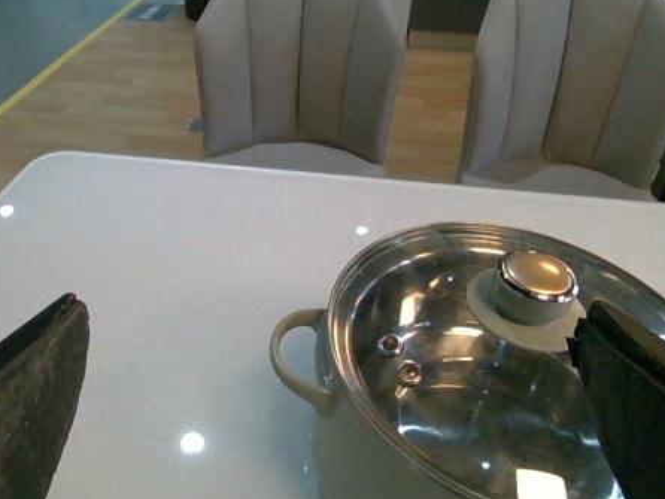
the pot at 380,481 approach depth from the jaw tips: 12.6 cm.
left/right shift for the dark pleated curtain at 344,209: Can't see any dark pleated curtain.
